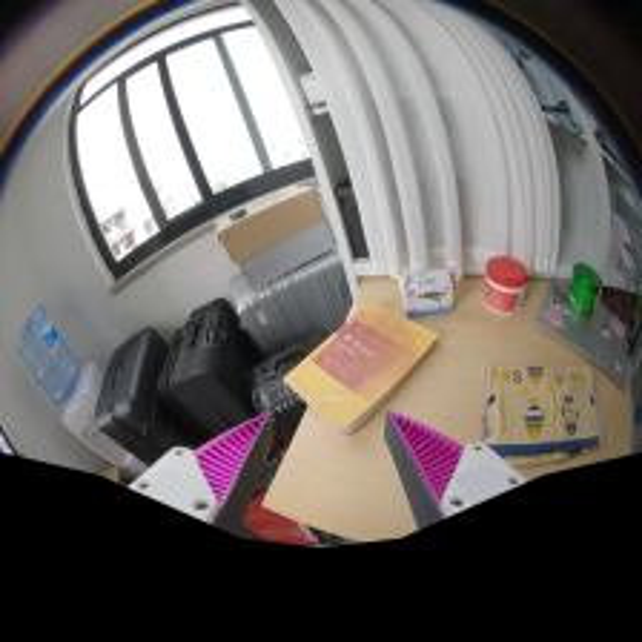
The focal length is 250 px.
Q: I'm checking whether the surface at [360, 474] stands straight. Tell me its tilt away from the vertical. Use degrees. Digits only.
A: 90
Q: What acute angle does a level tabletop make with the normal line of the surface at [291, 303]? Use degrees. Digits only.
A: 3
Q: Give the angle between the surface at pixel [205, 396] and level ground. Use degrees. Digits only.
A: 86
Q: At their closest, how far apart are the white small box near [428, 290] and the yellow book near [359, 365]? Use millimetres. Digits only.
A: 17
